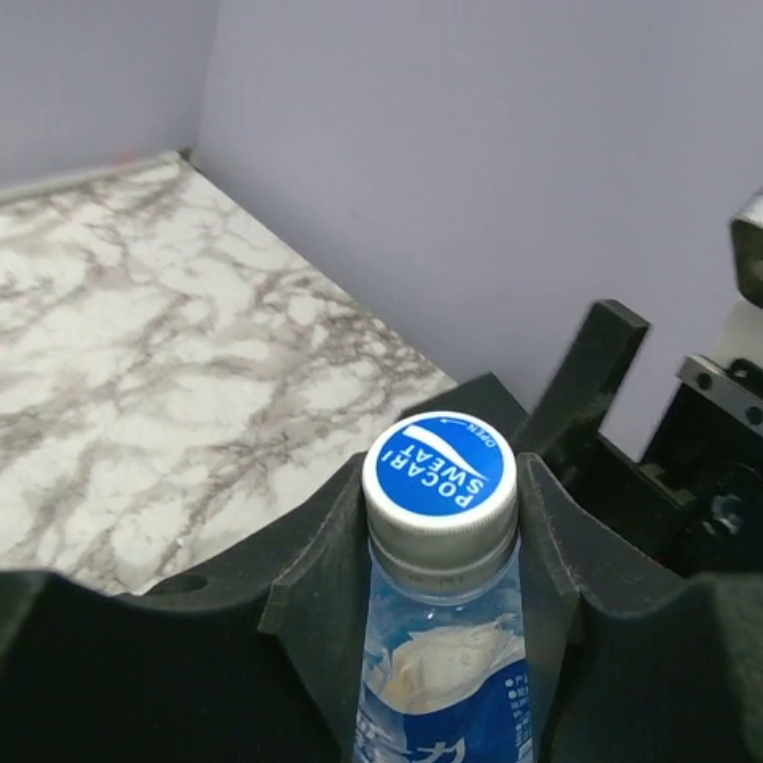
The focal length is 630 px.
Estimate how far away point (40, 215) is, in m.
0.647
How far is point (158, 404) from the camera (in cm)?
57.4
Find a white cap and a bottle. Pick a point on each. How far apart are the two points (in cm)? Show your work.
White cap: pixel (441, 469), depth ~ 11.9 cm
Bottle: pixel (444, 674), depth ~ 13.1 cm
Gap across the image ~ 4.5 cm
Depth gap = 13.1 - 11.9 = 1.2 cm
Total distance = sqrt(gap across the image**2 + depth gap**2) = sqrt(4.5**2 + 1.2**2) = 4.7 cm
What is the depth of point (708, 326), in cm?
65.9
